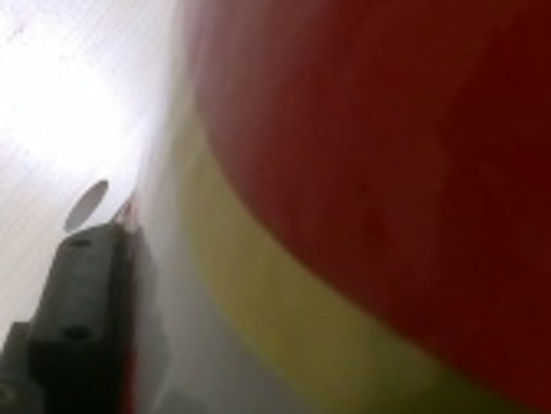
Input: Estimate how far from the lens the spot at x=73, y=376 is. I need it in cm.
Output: 7.6 cm, roughly.
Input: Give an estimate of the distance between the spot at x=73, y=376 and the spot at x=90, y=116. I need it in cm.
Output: It comes to 36.6 cm.
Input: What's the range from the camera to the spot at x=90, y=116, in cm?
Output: Somewhere near 42.3 cm.
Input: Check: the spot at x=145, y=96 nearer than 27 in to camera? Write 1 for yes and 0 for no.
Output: 1
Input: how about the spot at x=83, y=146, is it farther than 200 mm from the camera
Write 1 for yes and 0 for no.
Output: 1
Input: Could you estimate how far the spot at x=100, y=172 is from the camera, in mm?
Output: Somewhere near 511 mm.
